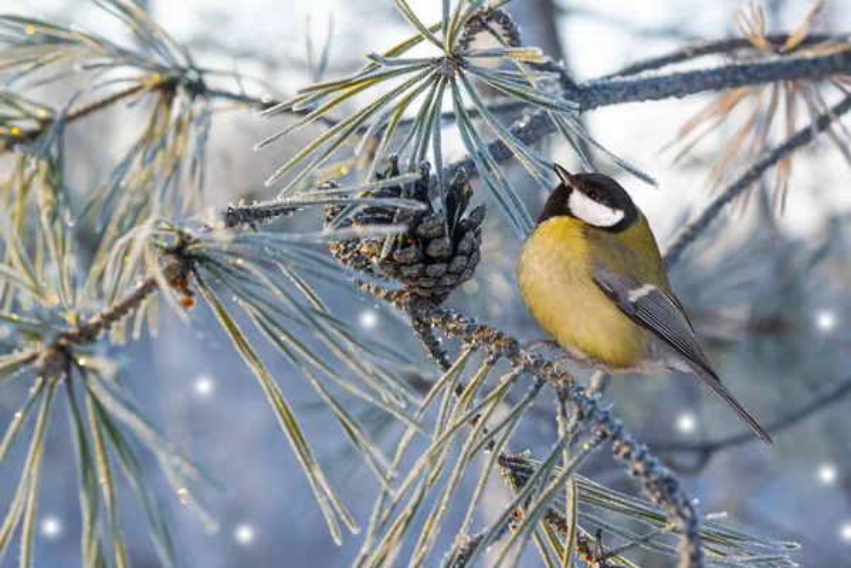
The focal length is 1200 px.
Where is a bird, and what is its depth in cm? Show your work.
Pixel: (610, 287)
Opposite edges: (548, 199), (769, 443)
Apparent size = sqrt((769 - 548)**2 + (443 - 199)**2) = 329 px
Actual size ~ 14.1 cm
Depth = focal length * actual size / apparent size = 1200 * 14.1 / 329 = 51.4 cm
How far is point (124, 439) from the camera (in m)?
0.32
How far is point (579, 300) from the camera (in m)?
0.49
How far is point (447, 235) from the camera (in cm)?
37.0
